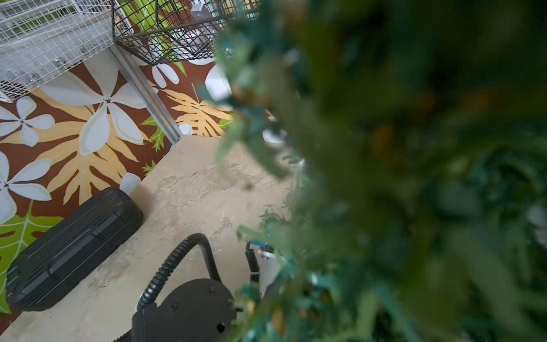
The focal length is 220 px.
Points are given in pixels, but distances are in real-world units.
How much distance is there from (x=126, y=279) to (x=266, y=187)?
0.338 m

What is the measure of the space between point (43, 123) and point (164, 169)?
268mm

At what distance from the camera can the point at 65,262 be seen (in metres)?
0.443

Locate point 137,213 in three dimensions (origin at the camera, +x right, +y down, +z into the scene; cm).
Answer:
(-32.2, 9.5, 52.7)

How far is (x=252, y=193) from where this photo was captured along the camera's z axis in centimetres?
51.3

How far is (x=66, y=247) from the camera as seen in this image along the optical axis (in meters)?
0.460

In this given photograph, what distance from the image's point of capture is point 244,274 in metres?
0.393

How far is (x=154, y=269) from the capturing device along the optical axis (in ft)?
1.475

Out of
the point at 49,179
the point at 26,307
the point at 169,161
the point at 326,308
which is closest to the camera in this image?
the point at 326,308

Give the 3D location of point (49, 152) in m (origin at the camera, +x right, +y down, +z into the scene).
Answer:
(-0.522, -0.040, 0.523)

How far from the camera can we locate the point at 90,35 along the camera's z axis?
1.413 feet

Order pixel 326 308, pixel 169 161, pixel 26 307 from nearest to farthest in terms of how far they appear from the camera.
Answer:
pixel 326 308 < pixel 26 307 < pixel 169 161

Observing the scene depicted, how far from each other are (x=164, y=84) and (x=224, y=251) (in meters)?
0.499

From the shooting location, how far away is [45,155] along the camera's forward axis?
0.518 m

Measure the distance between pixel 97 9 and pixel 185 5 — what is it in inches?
8.65

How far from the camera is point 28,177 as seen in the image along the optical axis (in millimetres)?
497

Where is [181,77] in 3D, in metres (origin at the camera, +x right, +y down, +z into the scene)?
(-0.253, -0.239, 0.611)

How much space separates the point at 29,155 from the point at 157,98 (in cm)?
33.0

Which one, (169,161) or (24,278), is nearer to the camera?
(24,278)

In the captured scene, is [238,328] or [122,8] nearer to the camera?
[238,328]

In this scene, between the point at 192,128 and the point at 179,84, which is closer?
the point at 179,84

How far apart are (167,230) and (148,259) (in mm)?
64

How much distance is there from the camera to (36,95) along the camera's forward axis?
1.624ft
